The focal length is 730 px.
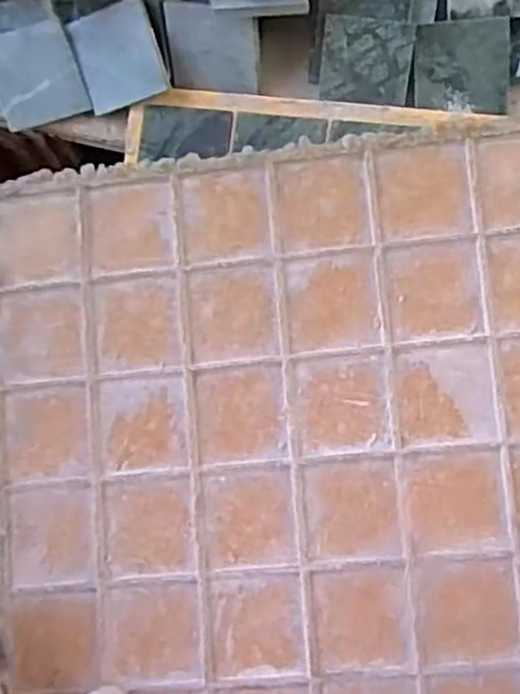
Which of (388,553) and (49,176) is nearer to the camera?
(388,553)

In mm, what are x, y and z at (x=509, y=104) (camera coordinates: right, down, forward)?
(134, -130, 380)

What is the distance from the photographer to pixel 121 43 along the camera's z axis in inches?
15.38

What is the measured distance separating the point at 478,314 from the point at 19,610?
27.4cm

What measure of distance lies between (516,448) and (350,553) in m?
0.096

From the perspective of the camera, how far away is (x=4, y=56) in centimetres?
39.9

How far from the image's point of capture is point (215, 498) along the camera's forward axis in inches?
14.83

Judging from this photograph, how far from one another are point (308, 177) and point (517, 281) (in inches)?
4.74

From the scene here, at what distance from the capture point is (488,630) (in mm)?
341

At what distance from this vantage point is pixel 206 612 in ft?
1.213

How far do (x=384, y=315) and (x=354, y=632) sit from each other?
15.7 centimetres

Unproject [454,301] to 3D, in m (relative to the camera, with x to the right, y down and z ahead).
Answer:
(0.098, -0.023, 0.360)

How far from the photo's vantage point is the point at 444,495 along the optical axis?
1.156ft

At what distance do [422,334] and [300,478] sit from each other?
0.095m

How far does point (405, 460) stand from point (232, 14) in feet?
0.785

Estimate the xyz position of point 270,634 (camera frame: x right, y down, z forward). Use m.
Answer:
(0.006, 0.142, 0.363)

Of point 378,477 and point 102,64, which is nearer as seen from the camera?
point 378,477

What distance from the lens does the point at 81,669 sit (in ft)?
1.236

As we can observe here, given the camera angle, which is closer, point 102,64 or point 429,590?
point 429,590

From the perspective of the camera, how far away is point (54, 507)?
1.289 ft

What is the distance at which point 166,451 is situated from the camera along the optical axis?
0.383 metres
